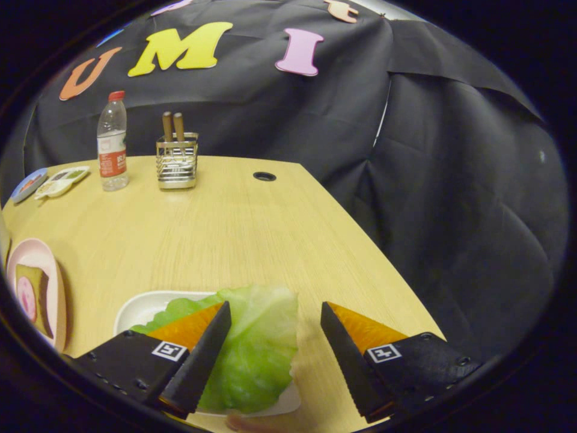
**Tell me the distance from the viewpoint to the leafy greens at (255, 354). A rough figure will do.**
10 centimetres

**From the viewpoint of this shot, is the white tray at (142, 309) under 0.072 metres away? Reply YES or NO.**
NO

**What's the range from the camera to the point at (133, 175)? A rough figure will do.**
36 centimetres

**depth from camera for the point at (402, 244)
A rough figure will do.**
63 centimetres

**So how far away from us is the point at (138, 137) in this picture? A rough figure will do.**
48 centimetres

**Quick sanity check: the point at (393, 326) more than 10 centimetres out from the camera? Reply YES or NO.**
YES

